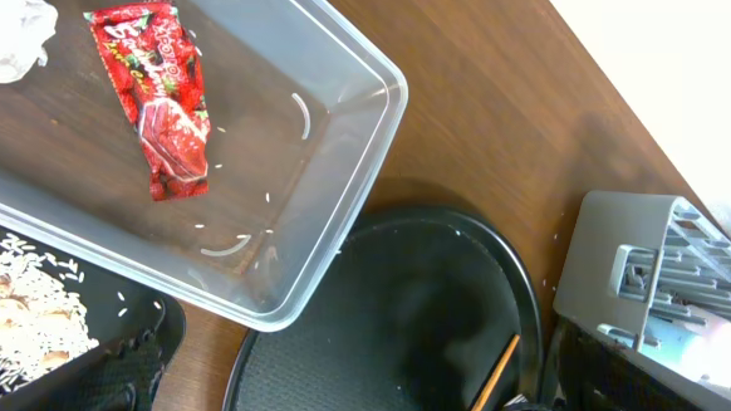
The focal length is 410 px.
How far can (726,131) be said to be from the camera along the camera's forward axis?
0.56m

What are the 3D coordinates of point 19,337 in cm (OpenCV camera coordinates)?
(-21.4, 8.1, 24.8)

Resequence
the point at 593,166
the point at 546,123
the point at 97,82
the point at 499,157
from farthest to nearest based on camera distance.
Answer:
the point at 593,166 → the point at 546,123 → the point at 499,157 → the point at 97,82

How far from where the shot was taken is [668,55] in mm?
494

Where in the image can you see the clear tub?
[373, 136]

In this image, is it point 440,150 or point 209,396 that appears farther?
point 440,150

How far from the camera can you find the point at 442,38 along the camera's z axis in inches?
16.30

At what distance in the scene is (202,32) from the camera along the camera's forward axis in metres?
0.30

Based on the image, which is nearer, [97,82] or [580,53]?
[97,82]

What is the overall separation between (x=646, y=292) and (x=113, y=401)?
51.2 centimetres

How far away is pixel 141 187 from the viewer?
282 mm

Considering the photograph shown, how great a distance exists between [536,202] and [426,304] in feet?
0.65

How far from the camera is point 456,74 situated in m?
0.42

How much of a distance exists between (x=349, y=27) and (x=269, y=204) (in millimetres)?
150

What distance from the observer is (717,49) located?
0.46 m

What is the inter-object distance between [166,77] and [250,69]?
0.06 metres

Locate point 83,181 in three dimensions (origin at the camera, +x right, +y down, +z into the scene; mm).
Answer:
(-186, -16, 265)

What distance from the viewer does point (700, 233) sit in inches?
20.07
